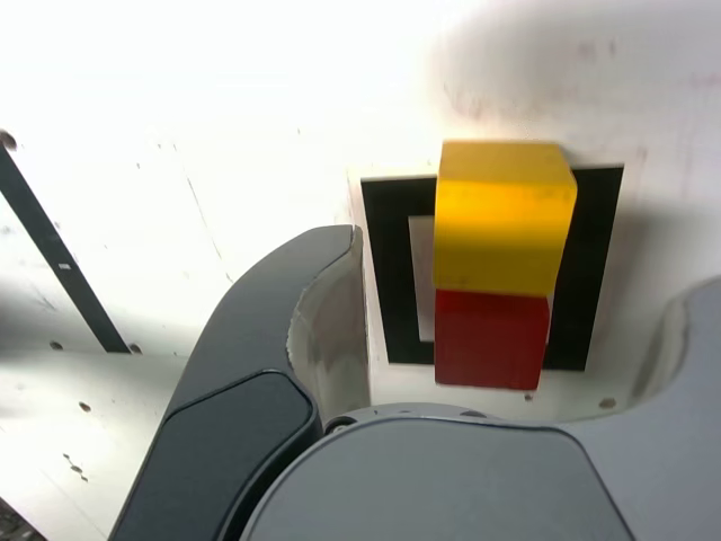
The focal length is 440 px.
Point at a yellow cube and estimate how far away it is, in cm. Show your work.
Location: (504, 194)
Endpoints: (435, 213), (570, 221)
Apparent span = sqrt((570 - 435)^2 + (221 - 213)^2) = 135 px
Physical span ≈ 3.7 cm
Distance = focal length * physical span / apparent span = 440 * 3.7 / 135 = 12.1 cm
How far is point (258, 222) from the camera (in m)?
0.204
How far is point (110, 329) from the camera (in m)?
0.273
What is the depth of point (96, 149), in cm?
19.9
